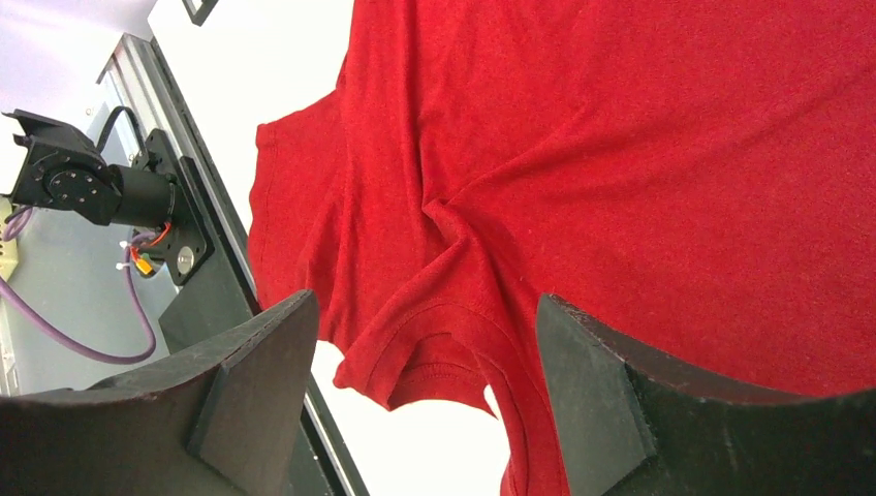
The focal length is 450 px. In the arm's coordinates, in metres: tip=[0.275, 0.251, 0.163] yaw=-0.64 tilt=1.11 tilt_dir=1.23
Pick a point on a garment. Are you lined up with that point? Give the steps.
Garment: pixel (606, 152)
Going straight down, the gripper lands at: (555, 308)
Error right in the picture ≈ 0.036 m
Error up in the picture ≈ 0.094 m
Picture right, in the arm's axes = (cos(yaw), sin(yaw)) = (cos(-0.64), sin(-0.64)) = (0.802, -0.597)
Picture up, in the arm's axes = (-sin(yaw), cos(yaw)) = (0.597, 0.802)
Move = error right × picture right + error up × picture up = 0.036 × (0.802, -0.597) + 0.094 × (0.597, 0.802) = (0.085, 0.054) m
Goal = tip + move = (0.275, 0.251) + (0.085, 0.054) = (0.360, 0.305) m
Distance to move = √(0.085² + 0.054²) = 0.101 m
Lined up (within 0.02 m)? 0.101 ≥ 0.02, so no
